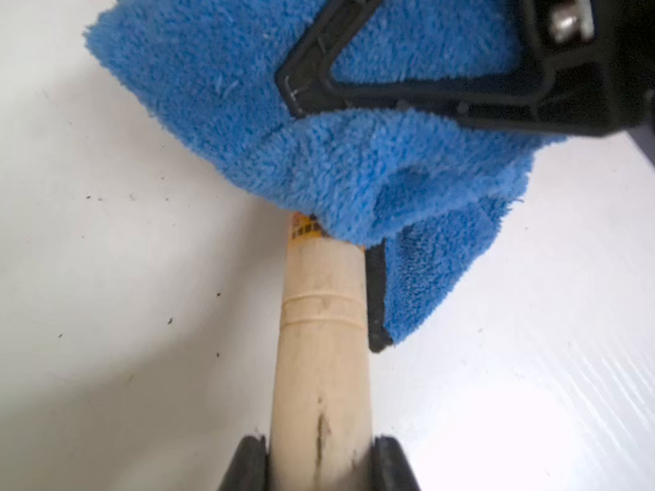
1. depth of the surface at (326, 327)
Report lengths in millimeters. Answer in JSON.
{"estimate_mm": 89}
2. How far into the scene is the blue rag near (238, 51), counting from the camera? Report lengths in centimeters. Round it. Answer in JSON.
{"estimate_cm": 11}
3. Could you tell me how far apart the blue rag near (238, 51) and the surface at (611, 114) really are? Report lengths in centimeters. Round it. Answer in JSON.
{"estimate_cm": 9}
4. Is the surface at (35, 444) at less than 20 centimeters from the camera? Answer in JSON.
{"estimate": true}
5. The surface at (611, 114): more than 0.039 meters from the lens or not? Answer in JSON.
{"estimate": true}
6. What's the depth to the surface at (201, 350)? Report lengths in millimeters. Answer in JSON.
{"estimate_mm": 151}
